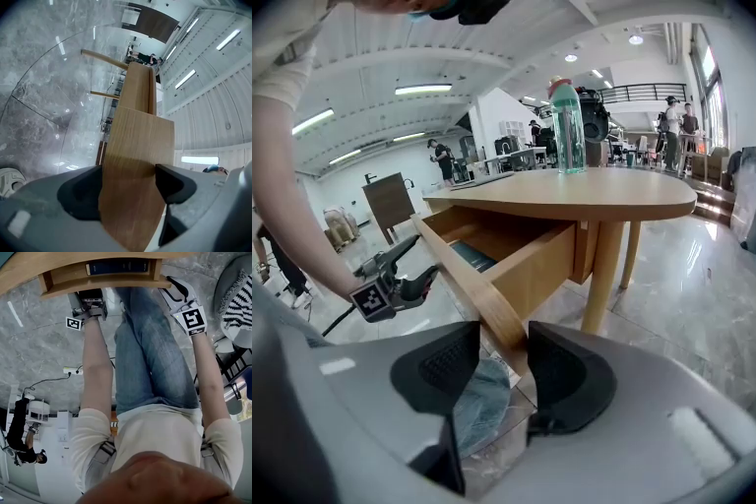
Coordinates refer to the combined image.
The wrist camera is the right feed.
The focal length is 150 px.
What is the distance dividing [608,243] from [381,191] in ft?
6.327

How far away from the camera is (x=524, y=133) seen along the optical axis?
15.073ft

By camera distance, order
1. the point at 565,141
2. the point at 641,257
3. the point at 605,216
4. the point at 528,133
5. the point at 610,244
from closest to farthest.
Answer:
the point at 605,216 → the point at 610,244 → the point at 565,141 → the point at 641,257 → the point at 528,133

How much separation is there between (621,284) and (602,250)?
0.533 m

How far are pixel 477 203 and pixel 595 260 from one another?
0.633ft

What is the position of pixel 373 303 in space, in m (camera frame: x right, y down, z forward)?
(-0.179, 0.072, 0.159)

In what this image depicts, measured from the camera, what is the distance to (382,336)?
0.521 meters

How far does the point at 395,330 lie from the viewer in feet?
1.795

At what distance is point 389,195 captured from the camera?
1326 millimetres

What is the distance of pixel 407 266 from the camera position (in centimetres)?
100.6

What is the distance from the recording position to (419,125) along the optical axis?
3749 mm

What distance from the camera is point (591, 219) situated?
0.376ft

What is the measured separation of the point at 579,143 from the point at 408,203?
5.832ft

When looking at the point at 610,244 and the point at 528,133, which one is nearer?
the point at 610,244

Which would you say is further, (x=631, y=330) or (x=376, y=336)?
(x=376, y=336)

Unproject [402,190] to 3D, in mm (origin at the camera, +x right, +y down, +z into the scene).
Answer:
(-1144, -686, 1397)

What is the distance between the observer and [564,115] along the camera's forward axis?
10.55 inches
